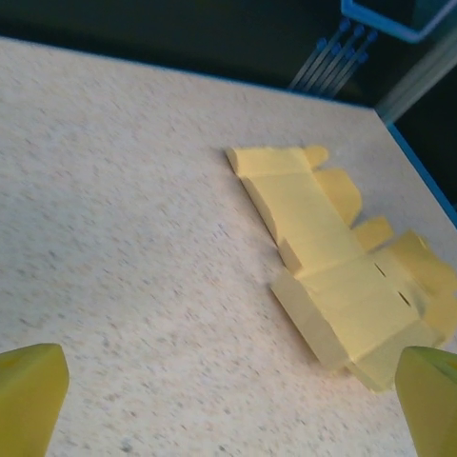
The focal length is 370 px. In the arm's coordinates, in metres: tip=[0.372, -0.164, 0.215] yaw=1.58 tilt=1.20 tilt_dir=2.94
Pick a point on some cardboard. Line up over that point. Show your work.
Cardboard: at (362, 300)
Going straight down, the gripper lands at: (79, 454)
Offset right in the picture ≈ 0.282 m
Offset up in the picture ≈ 0.177 m
Picture right, in the arm's axes = (cos(yaw), sin(yaw)) = (cos(1.58), sin(1.58)) = (-0.009, 1.000)
Picture up, in the arm's axes = (-sin(yaw), cos(yaw)) = (-1.000, -0.009)
Move = offset right × picture right + offset up × picture up = 0.282 × (-0.009, 1.000) + 0.177 × (-1.000, -0.009) = (-0.180, 0.280) m
Goal = tip + move = (0.372, -0.164) + (-0.180, 0.280) = (0.192, 0.116) m
Distance to move = √((-0.180)² + 0.280²) = 0.333 m
Already lined up (within 0.02 m)? 0.333 ≥ 0.02, so no
